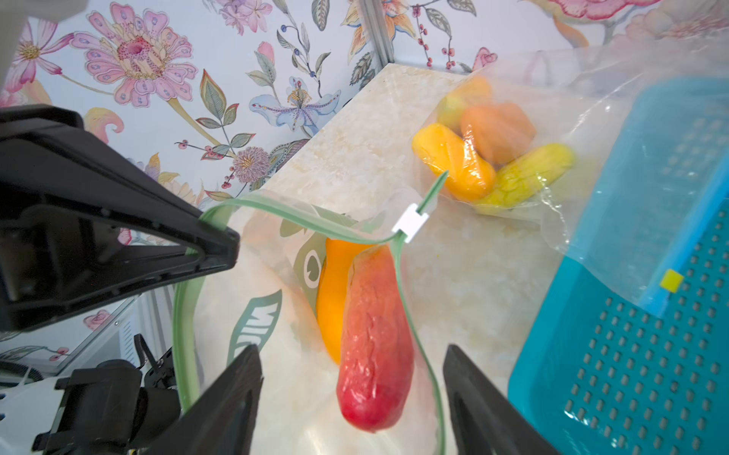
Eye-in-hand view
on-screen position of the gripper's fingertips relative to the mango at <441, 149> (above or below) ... Below.
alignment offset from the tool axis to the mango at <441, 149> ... 0.096 m right / 0.023 m up.
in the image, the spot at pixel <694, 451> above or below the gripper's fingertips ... Below.
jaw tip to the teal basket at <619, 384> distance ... 0.284 m.
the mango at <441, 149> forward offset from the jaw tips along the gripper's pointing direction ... 0.235 m.
